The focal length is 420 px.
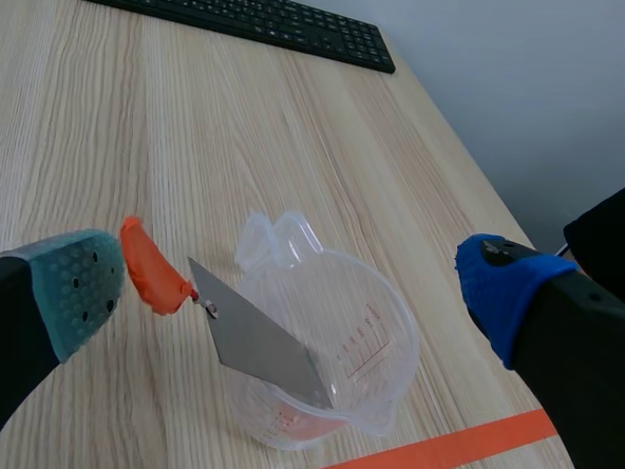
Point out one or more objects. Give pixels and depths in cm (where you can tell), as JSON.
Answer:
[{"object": "flat metal blade", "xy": [261, 349]}, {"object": "cup", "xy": [348, 341], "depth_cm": 25.2}, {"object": "black keyboard", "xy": [238, 24], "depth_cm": 52.6}]

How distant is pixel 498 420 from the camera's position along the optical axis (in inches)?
11.69

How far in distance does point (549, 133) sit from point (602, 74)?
116 millimetres

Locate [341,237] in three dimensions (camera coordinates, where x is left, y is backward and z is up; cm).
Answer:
(-2.6, -36.5, -0.2)

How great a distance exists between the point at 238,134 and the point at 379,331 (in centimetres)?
25.7

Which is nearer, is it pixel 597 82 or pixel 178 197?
pixel 178 197

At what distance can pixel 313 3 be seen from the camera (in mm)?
744

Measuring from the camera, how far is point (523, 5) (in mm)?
617

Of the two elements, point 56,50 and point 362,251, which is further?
point 56,50

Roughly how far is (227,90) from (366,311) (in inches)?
12.36

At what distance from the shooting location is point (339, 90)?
1.747ft

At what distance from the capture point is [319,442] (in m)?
0.247

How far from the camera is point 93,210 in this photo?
297 mm

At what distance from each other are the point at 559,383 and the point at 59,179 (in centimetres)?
33.3

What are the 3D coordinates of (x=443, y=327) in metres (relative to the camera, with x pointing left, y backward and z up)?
(-0.109, -0.337, -0.077)

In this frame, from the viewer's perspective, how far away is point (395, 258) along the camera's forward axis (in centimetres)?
37.1

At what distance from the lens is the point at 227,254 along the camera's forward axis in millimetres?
313

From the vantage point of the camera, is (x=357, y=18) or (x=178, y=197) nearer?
(x=178, y=197)
